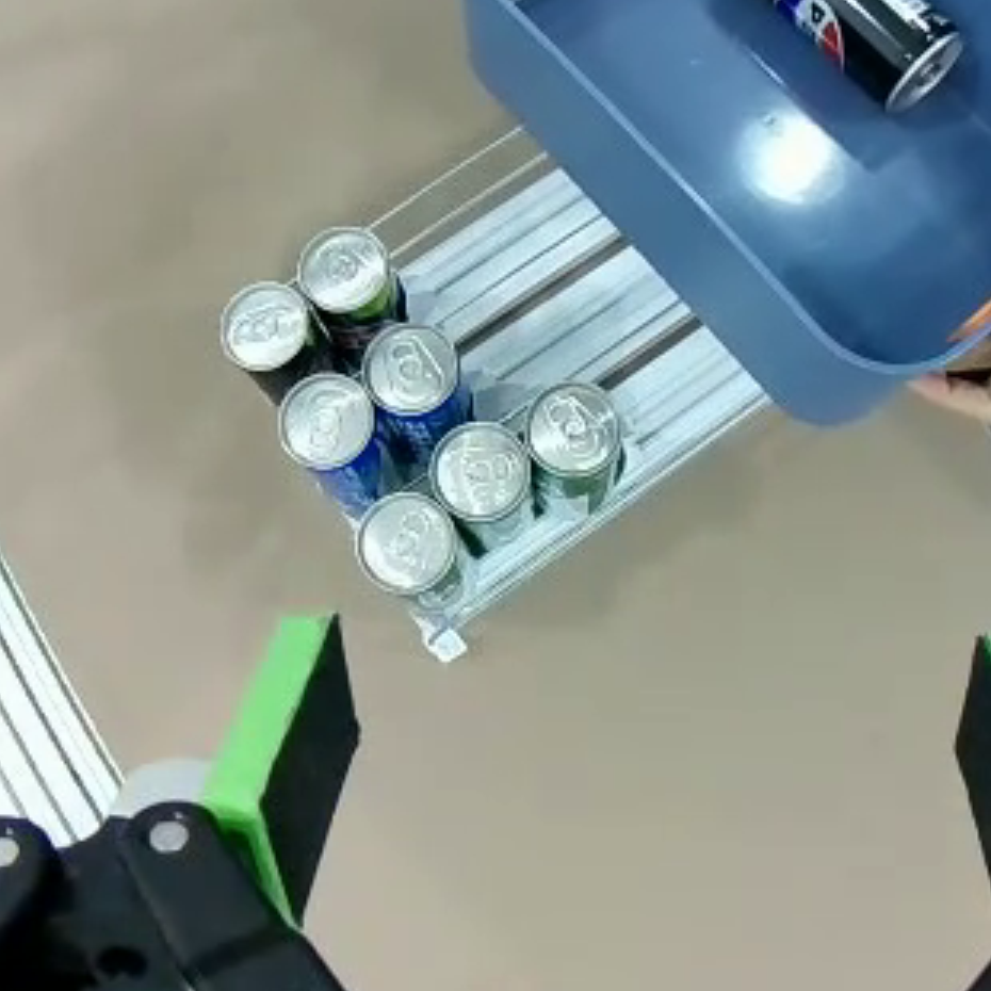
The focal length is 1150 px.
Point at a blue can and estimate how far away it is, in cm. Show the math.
Position in the image: (330, 439)
Edge pixels: (311, 468), (372, 407)
Apparent size = √((372 - 311)² + (468 - 407)²) = 86 px
True size ≈ 4.6 cm
Depth = focal length × true size / apparent size = 1150 × 4.6 / 86 = 61.5 cm
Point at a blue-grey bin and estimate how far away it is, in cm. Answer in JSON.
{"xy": [835, 231], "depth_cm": 51.8}
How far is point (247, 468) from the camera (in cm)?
72.0
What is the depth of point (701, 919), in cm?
64.2
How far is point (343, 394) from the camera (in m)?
0.591
